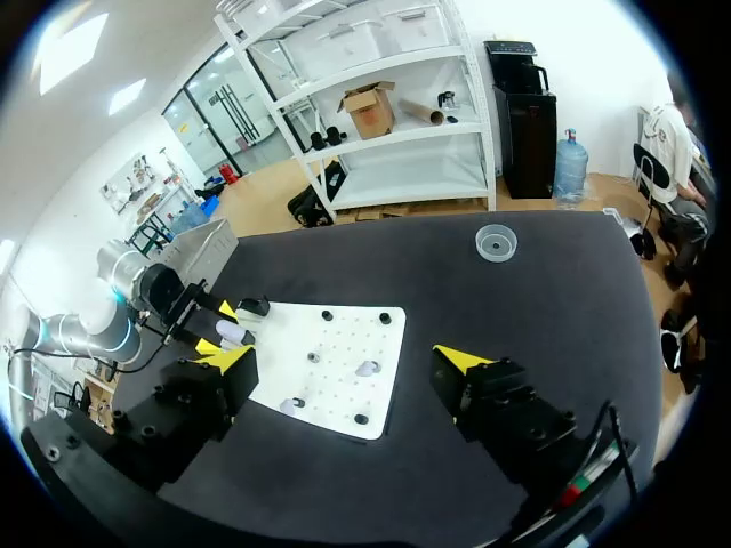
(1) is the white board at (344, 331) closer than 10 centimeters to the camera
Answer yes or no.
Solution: no
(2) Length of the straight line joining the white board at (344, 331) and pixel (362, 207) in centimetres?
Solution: 155.0 centimeters
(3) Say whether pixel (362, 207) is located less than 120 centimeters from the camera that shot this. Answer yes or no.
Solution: no
